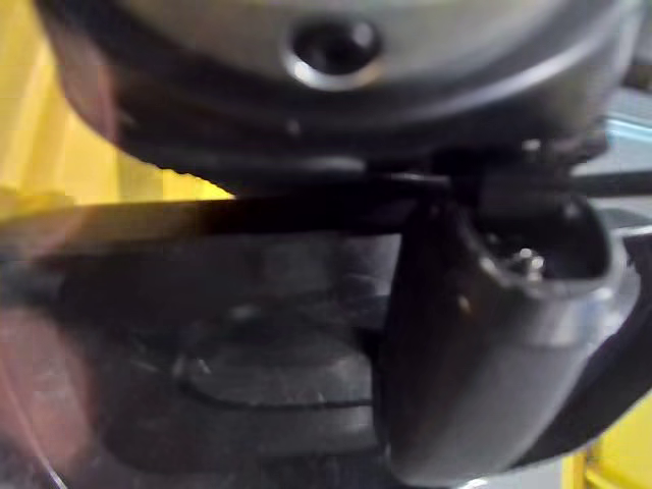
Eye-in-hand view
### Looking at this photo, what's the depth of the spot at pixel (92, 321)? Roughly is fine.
0.07 m

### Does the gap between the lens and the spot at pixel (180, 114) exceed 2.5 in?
no

